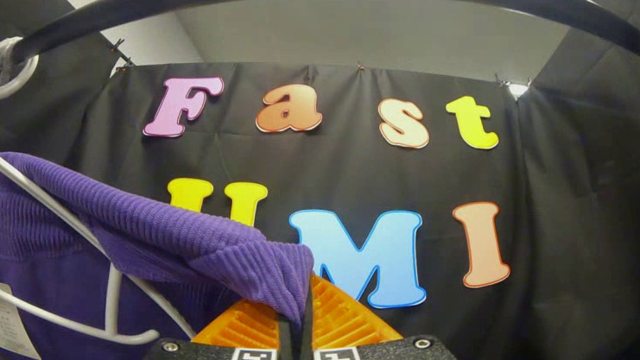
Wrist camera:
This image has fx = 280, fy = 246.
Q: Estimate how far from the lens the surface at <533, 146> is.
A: roughly 0.749 m
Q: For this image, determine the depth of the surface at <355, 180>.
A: roughly 0.763 m
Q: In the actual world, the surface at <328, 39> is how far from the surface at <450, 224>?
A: roughly 2.102 m
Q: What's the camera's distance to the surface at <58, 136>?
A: roughly 0.651 m
